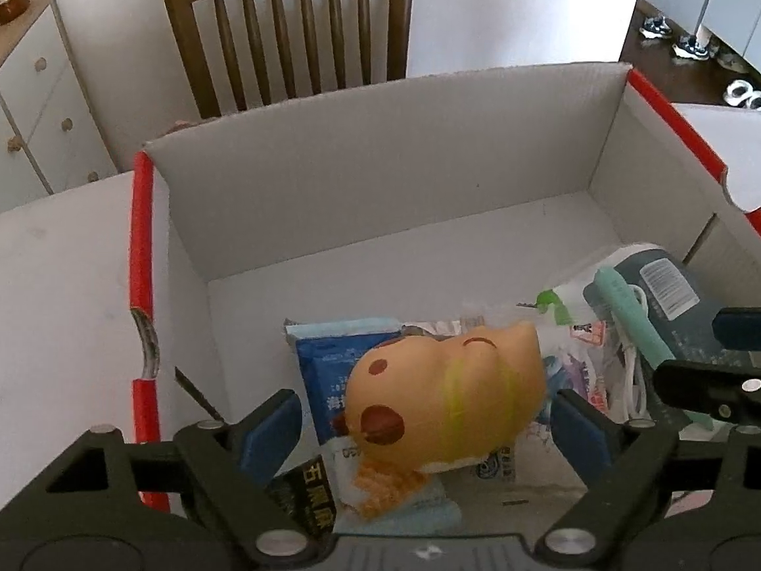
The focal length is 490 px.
Q: Does a 3 cm opening suffice to grasp the toy at (426, 404) across its width?
1. Yes
2. No
A: 2. No
Q: Camera distance of the toy at (426, 404)?
1. 24.4 cm
2. 14.9 cm
A: 2. 14.9 cm
